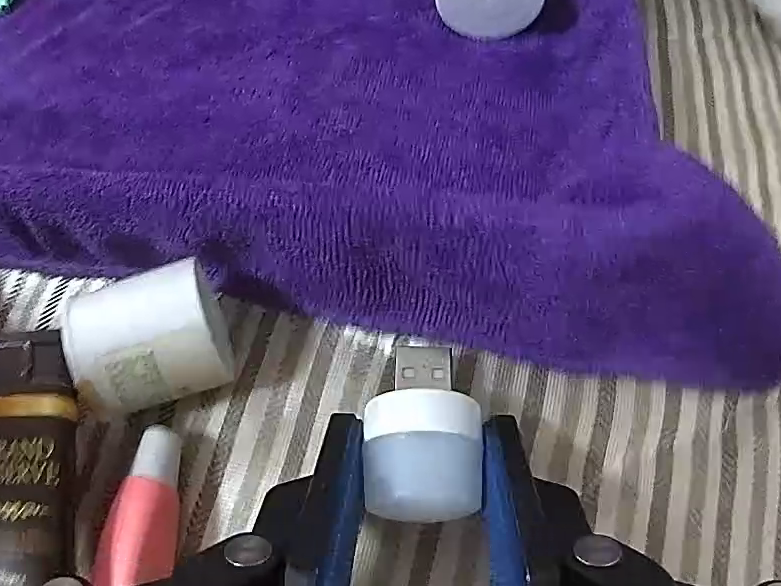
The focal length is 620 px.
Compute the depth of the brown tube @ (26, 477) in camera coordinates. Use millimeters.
96 millimeters
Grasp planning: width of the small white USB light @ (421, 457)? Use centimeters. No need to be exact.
2 centimeters
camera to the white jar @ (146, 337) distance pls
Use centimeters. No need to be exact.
11 centimeters
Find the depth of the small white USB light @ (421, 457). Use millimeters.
108 millimeters
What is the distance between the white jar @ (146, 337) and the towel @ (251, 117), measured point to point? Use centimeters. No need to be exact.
9 centimeters
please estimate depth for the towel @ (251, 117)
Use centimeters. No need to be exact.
18 centimeters
